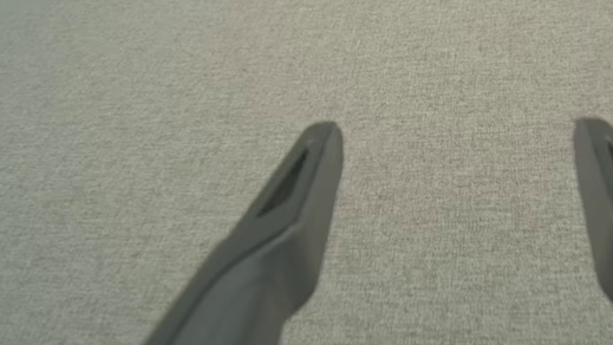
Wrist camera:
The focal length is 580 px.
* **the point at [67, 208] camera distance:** 28.7 cm.
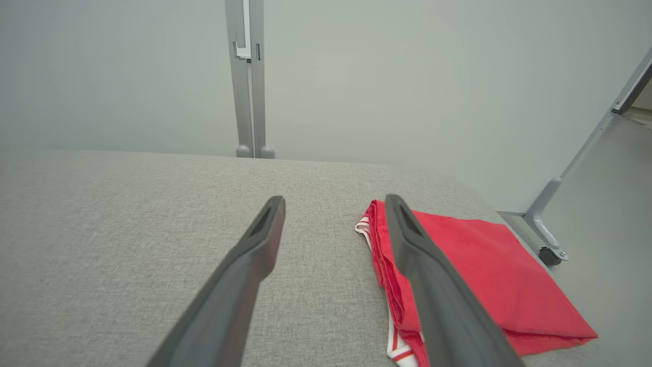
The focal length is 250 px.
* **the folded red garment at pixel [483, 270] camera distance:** 25.2 cm.
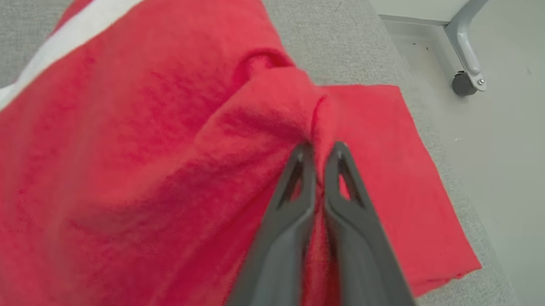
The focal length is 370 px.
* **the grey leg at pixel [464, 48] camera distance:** 85.7 cm.
